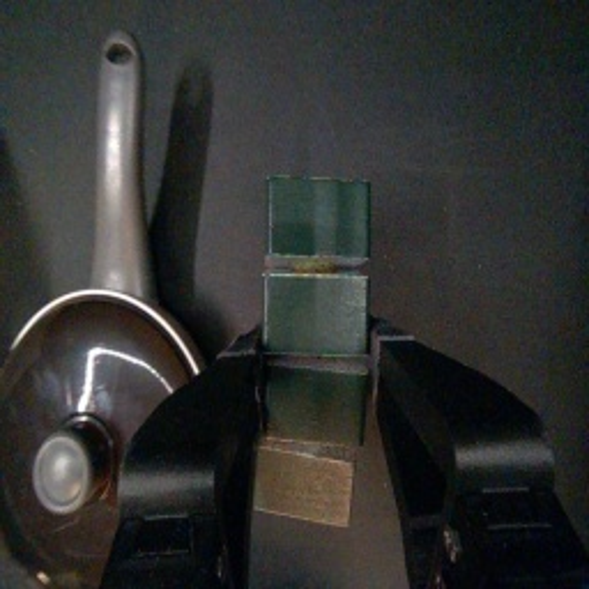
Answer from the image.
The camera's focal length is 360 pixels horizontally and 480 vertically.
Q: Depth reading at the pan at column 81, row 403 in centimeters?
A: 15.2
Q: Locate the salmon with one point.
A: No salmon in this image.
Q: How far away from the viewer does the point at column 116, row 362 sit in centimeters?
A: 15.3
